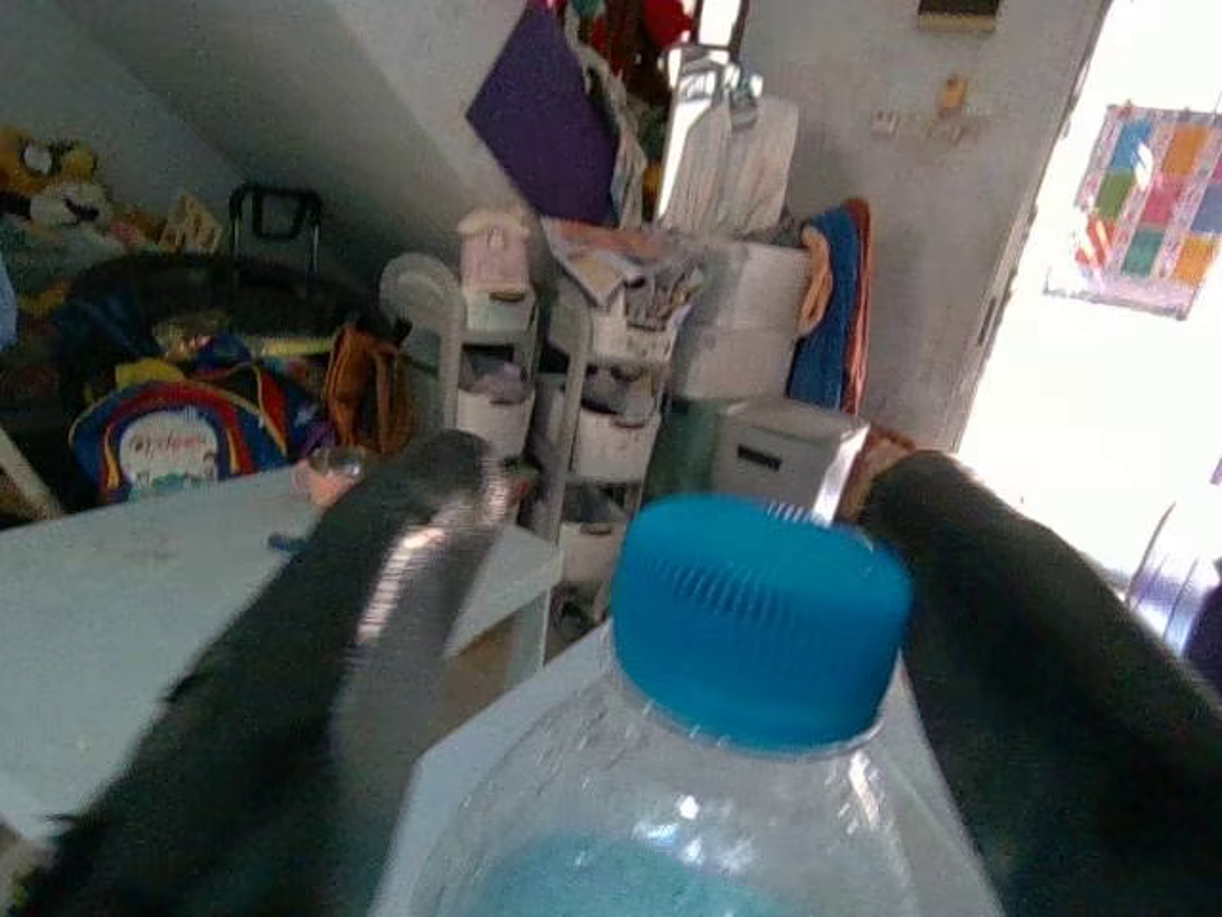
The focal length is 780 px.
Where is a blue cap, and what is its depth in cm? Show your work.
Location: (757, 619)
Endpoints: (614, 585), (891, 665)
Span in pixels = sqrt((891 - 614)^2 + (665 - 585)^2) = 288 px
Physical span ≈ 2.8 cm
Depth = focal length * physical span / span in pixels = 780 * 2.8 / 288 = 7.6 cm
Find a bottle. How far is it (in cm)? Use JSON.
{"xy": [732, 820], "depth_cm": 8.0}
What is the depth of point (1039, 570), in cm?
7.5
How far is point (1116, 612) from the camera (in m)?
0.07
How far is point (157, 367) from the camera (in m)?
1.31
